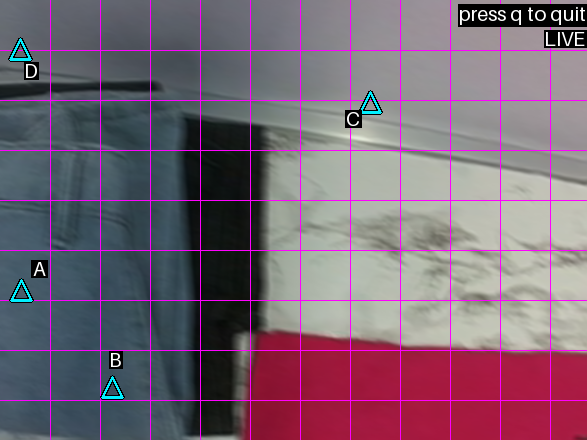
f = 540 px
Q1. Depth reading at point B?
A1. 11.2 in

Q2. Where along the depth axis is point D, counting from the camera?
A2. 15.9 in

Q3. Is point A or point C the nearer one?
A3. Point A

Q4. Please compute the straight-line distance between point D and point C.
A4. 11.7 in

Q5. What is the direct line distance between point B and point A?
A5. 3.0 in

